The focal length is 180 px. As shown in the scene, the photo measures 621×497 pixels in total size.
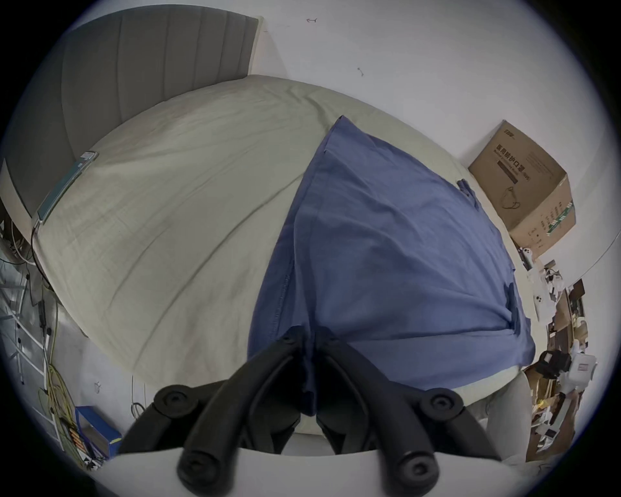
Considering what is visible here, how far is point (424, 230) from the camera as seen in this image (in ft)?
0.739

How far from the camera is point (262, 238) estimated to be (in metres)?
0.155

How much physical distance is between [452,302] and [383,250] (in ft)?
0.374

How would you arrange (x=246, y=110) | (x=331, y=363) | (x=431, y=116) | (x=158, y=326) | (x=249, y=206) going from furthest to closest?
(x=431, y=116) > (x=246, y=110) > (x=249, y=206) > (x=158, y=326) > (x=331, y=363)

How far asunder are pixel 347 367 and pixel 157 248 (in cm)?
16.3

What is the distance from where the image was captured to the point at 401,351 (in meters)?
0.132

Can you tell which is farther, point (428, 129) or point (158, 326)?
point (428, 129)

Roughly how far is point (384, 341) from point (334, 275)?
7.3 cm

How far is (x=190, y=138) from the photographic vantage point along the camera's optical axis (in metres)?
0.213

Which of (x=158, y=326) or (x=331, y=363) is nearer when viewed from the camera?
(x=331, y=363)

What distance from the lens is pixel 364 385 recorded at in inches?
2.11

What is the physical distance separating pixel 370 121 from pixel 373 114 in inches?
7.10

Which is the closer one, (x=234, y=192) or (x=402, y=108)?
(x=234, y=192)

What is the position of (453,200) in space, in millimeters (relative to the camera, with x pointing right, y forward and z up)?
(330, 333, 113)

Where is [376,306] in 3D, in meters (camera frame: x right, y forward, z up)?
(0.056, 0.146, -0.049)

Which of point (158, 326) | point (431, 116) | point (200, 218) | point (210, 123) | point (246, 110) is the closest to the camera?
point (158, 326)

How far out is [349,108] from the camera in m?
0.530

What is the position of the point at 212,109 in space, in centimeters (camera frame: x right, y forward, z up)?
(-21.6, 28.7, 30.7)

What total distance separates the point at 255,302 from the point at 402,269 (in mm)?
145

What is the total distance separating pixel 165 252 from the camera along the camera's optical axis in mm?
122

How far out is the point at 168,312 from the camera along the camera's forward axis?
0.100 m

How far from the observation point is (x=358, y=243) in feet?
0.584

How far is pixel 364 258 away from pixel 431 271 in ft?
0.308
